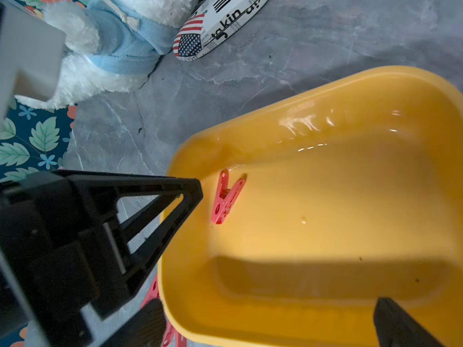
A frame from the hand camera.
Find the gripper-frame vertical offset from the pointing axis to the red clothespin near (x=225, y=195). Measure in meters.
down by 0.039
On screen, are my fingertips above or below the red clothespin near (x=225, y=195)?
below
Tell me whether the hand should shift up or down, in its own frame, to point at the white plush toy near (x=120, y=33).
up
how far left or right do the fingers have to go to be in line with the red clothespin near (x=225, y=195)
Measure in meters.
left by 0.042
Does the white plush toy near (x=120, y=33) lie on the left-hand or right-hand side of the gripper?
left
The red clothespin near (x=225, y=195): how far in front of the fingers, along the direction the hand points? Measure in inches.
6.2
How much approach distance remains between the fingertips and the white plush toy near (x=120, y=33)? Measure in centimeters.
28.7
